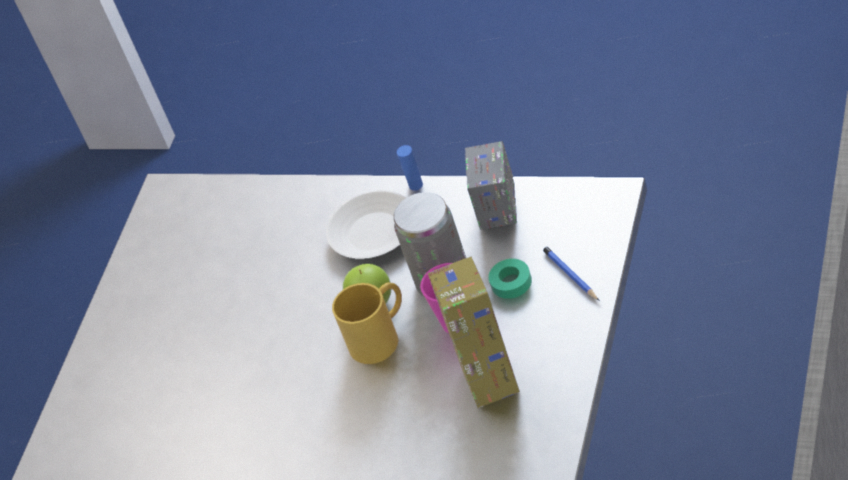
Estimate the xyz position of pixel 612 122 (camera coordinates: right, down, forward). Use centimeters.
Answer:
(39.8, -24.8, 417.9)

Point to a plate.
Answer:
(365, 224)

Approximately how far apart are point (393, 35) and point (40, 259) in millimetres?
950

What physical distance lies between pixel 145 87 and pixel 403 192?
1343mm

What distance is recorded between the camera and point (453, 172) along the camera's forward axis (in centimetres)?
419.1

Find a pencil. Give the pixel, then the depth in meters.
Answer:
(570,272), 2.942 meters

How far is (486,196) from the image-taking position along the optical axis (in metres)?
3.006

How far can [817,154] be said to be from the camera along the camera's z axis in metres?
3.977

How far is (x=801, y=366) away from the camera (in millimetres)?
3628

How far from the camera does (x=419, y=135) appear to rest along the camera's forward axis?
4.294 meters

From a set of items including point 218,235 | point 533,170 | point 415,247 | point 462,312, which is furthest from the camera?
point 533,170

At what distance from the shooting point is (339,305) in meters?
2.914

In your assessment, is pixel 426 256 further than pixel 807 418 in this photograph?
Yes

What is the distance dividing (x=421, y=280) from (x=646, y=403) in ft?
2.792

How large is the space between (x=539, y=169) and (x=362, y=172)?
39.3 cm

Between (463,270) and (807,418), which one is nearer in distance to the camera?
(807,418)

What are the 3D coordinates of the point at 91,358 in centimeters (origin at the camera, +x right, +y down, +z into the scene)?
(-51.6, 18.4, 307.1)

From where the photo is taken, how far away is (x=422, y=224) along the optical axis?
2.879 meters

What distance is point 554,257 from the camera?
297.0 centimetres
